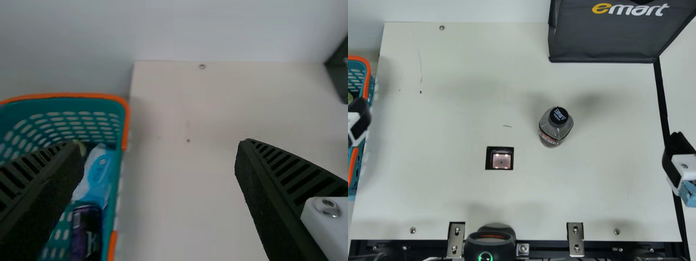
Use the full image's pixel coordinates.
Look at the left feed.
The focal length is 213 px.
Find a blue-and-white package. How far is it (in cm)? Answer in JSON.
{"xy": [98, 174], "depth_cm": 48.5}
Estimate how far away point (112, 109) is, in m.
0.442
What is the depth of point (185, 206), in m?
0.366
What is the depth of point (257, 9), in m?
0.427
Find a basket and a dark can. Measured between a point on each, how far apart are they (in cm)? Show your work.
Basket: at (126, 122), depth: about 37.6 cm
Dark can: at (86, 231), depth: about 42.1 cm
Offset across the image: about 23.6 cm
Depth offset = 42.1 - 37.6 = 4.5 cm
Total distance = sqrt(offset across the image^2 + depth offset^2) = sqrt(23.6^2 + 4.5^2) = 24.0 cm
